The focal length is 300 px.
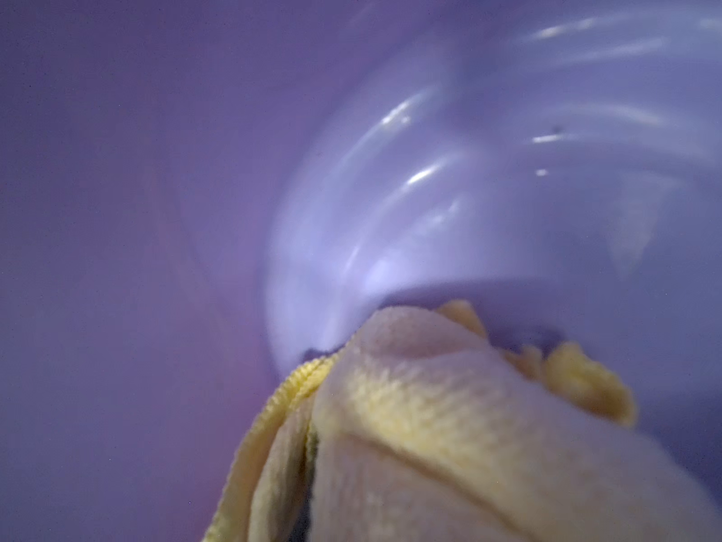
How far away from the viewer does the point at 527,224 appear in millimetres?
87

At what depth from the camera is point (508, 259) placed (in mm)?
90

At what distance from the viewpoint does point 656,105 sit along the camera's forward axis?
0.239ft

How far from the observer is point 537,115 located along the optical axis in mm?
79

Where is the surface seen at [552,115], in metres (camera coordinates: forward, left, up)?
(0.078, -0.047, 0.036)

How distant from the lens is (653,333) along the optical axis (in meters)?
0.082

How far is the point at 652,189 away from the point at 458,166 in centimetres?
4.5

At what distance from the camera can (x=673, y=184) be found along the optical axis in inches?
3.01

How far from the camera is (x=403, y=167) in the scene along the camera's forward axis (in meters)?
0.090

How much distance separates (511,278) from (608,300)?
0.023 m

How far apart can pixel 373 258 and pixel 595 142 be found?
0.204 ft

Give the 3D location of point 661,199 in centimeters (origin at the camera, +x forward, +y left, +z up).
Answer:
(7.8, -7.2, 1.6)

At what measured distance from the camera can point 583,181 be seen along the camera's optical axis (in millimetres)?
81

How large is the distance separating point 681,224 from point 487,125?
0.051 meters

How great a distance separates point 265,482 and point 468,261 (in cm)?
7.8

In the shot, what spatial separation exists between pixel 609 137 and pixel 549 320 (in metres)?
0.045

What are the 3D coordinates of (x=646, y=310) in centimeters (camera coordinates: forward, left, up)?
(8.2, -7.2, -0.9)

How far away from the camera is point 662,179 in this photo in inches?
3.03
